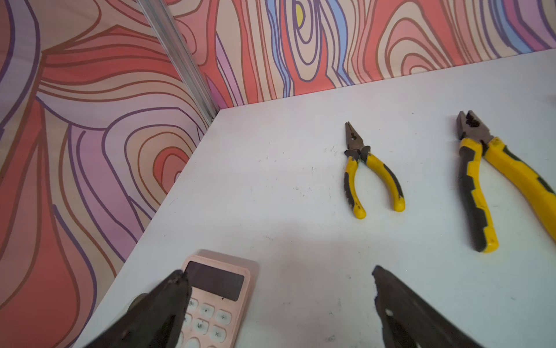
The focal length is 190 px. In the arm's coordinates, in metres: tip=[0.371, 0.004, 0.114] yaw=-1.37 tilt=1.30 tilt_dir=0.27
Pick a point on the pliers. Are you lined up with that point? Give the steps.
Pliers: at (358, 151)
Going straight down, the gripper lands at: (310, 329)
Offset right in the picture ≈ 0.090 m
Offset up in the picture ≈ 0.176 m
Picture right, in the arm's axes = (cos(yaw), sin(yaw)) = (cos(-1.37), sin(-1.37)) = (0.199, -0.980)
Picture up, in the arm's axes = (-sin(yaw), cos(yaw)) = (0.980, 0.199)
Move = offset right × picture right + offset up × picture up = 0.090 × (0.199, -0.980) + 0.176 × (0.980, 0.199) = (0.190, -0.053) m
Goal = tip + move = (0.371, 0.004) + (0.190, -0.053) = (0.561, -0.049) m
Length of the move = √(0.190² + (-0.053)²) = 0.197 m
Lined up (within 0.02 m)? 0.197 ≥ 0.02, so no
